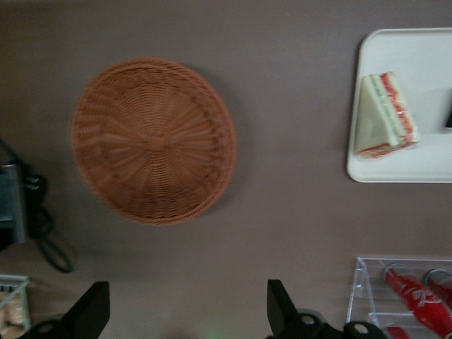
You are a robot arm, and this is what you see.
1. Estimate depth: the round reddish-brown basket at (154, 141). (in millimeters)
Roughly 521mm from the viewpoint.
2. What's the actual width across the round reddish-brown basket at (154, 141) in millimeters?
roughly 289mm
